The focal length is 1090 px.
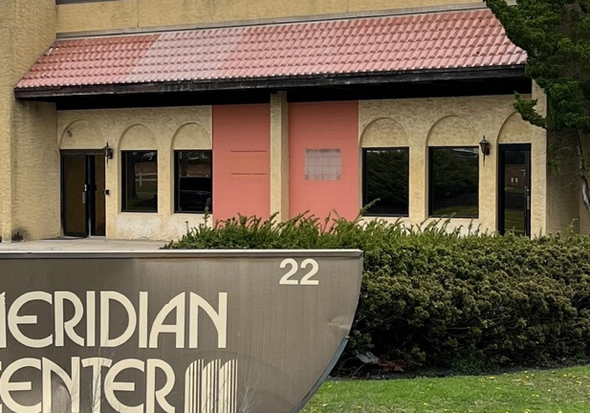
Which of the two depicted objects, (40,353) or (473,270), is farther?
(473,270)

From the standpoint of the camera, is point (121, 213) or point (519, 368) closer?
point (519, 368)

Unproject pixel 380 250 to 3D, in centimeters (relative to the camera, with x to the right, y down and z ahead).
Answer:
(82, 43, 1047)

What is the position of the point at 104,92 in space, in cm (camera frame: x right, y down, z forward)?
(-474, -285, 2742)

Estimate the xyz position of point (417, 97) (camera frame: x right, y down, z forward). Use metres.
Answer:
(2.78, -2.46, 24.69)

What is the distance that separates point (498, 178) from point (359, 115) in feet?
12.4

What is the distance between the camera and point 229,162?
1070 inches

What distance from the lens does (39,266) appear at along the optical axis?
5919 mm

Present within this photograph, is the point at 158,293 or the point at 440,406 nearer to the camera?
the point at 158,293

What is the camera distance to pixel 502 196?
935 inches

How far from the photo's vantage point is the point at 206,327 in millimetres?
5929

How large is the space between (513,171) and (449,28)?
3.44 metres

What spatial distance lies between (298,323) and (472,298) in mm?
4332

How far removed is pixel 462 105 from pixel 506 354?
46.7 ft

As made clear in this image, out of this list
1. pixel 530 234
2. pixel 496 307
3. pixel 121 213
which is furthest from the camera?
pixel 121 213

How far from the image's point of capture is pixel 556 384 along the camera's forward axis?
9287 mm

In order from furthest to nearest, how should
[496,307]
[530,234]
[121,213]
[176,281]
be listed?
[121,213]
[530,234]
[496,307]
[176,281]

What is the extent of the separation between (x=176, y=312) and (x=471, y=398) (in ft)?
11.5

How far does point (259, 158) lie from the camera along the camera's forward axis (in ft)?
87.5

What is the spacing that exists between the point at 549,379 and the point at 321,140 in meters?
16.8

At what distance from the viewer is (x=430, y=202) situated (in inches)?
973

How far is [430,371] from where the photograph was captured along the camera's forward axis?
10.2 m

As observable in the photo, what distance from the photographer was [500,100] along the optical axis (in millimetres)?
23500
